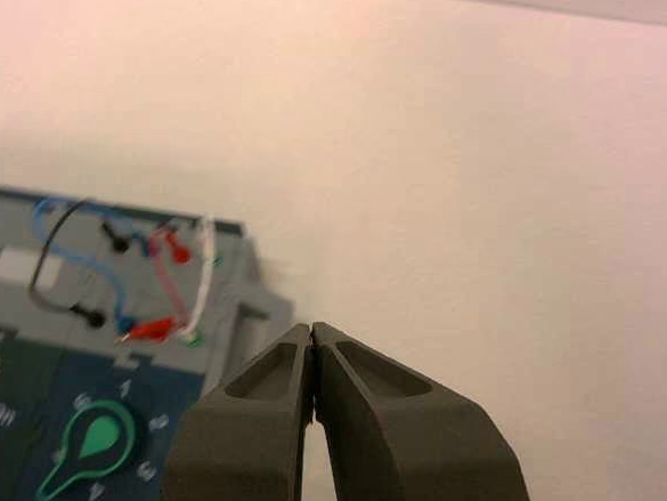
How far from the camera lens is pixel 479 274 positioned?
1.413 feet

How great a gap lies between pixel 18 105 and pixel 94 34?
0.383 ft

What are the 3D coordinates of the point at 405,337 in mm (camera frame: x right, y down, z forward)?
(58, 72, 408)

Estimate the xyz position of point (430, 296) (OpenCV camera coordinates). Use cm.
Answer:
(8.1, 3.9, 42.2)

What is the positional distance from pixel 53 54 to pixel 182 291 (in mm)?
373

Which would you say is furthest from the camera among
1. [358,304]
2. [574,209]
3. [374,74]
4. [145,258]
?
[374,74]

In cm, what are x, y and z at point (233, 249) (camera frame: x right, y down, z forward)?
(-7.2, -0.1, 33.9)

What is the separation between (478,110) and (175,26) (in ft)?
1.117

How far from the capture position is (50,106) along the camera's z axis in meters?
0.485

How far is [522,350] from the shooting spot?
40.7 centimetres

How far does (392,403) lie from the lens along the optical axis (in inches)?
3.40

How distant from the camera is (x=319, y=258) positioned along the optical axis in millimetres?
432

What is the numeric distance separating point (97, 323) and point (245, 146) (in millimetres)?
232

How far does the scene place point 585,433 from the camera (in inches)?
15.15

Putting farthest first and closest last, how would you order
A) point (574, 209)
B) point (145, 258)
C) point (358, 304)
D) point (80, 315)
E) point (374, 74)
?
point (374, 74) → point (574, 209) → point (358, 304) → point (145, 258) → point (80, 315)

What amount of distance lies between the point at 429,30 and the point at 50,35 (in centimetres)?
42.3

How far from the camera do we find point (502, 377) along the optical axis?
0.398 metres

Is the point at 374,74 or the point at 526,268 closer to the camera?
the point at 526,268

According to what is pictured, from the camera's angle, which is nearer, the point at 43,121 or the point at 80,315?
the point at 80,315

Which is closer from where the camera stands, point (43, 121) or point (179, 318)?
point (179, 318)

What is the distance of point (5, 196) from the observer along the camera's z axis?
35.0 centimetres

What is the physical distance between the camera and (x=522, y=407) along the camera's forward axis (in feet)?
1.279

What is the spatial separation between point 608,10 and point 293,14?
1.087 feet
